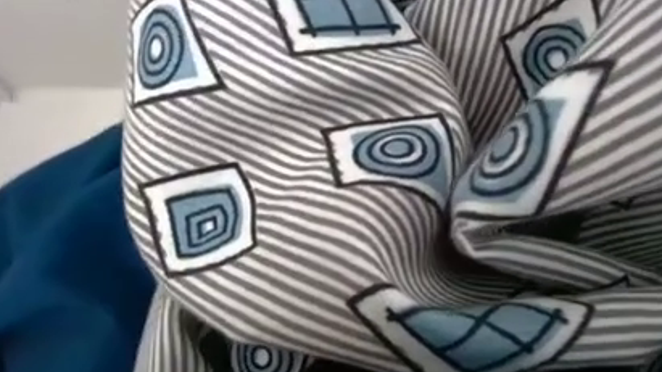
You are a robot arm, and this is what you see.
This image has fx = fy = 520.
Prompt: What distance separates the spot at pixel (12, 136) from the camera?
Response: Around 32.5 cm

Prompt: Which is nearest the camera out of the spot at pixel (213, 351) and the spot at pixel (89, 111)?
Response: The spot at pixel (213, 351)

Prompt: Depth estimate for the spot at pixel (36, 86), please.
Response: Around 33.4 cm

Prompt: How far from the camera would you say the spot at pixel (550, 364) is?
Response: Around 6.2 cm

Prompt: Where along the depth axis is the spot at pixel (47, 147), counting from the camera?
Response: Around 31.9 cm

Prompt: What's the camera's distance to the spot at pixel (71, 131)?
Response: Around 32.2 cm

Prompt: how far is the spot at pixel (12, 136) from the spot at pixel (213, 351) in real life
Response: Around 30.1 cm

